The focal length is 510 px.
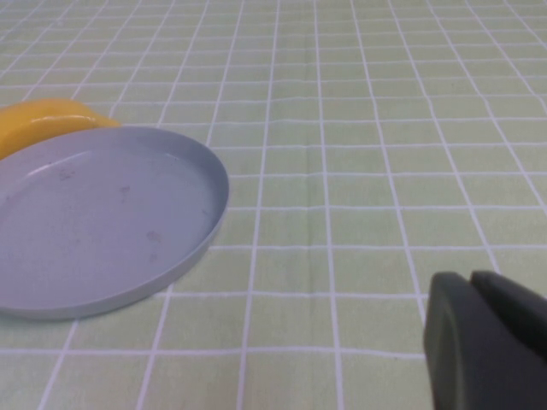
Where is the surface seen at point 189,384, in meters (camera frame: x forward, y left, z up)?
(0.260, 0.039, -0.087)

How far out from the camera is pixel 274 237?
344 mm

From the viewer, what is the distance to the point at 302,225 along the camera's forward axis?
35.3 cm

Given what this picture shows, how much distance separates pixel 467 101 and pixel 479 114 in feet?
0.082

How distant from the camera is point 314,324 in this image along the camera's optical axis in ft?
0.945

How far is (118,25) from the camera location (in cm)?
69.2

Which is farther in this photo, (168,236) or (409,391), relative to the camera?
(168,236)

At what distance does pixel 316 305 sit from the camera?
0.298 m

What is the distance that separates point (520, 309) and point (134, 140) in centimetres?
37.3

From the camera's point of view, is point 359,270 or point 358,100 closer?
point 359,270

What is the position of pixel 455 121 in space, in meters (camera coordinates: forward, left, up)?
(0.458, -0.168, 0.079)

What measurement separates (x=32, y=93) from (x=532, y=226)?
0.486m

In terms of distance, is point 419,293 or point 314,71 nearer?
point 419,293

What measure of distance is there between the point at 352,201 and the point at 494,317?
28.2cm

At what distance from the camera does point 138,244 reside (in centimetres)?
33.8

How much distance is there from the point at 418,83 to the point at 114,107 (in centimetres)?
30.4

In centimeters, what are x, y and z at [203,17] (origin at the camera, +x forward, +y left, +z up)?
(70.1, 8.4, 26.2)

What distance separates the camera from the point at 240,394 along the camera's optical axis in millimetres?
255

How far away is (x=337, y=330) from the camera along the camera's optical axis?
0.285 metres

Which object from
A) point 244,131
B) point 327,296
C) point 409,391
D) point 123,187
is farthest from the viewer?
point 244,131

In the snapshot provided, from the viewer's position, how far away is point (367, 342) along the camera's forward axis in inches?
10.99

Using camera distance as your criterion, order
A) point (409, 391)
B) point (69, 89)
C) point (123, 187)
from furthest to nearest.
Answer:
point (69, 89) → point (123, 187) → point (409, 391)

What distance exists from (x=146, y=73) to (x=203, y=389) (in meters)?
0.411
